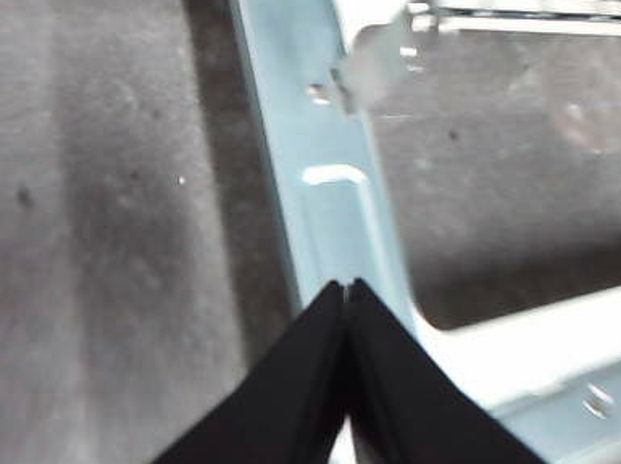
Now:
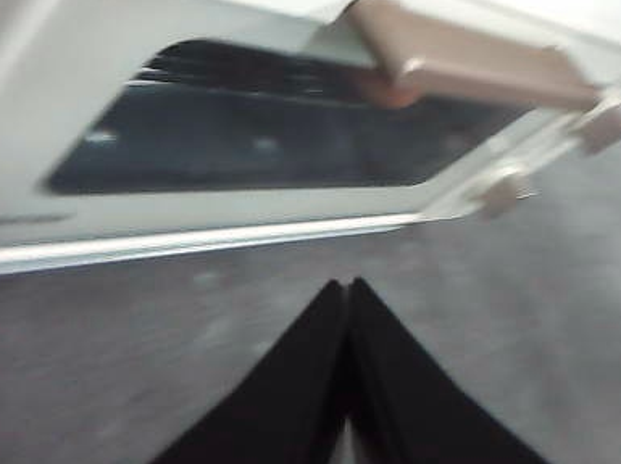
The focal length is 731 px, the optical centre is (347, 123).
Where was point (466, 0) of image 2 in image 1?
out of view
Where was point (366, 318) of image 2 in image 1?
on the gripper
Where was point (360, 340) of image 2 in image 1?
on the gripper
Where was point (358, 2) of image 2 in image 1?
out of view
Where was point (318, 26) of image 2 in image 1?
out of view
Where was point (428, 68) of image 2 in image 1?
out of view
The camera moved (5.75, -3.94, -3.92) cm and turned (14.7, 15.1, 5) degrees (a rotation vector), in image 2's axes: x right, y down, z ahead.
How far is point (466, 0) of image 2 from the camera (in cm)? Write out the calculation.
Match in image 1: out of view, so can't triangulate
Depth by eye ≈ 23.3 cm
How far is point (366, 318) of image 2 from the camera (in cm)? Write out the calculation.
Match in image 1: it moves with the camera, so can't triangulate
Depth by eye ≈ 10.3 cm
